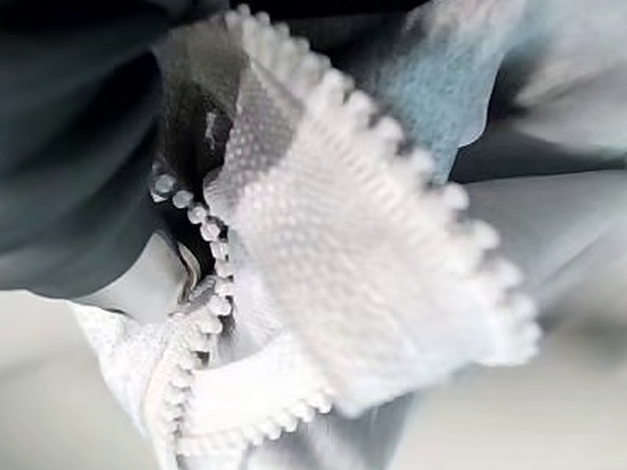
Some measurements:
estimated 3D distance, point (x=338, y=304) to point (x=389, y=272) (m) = 0.010
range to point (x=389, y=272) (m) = 0.076
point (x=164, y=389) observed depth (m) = 0.104
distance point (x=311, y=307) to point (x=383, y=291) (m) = 0.012
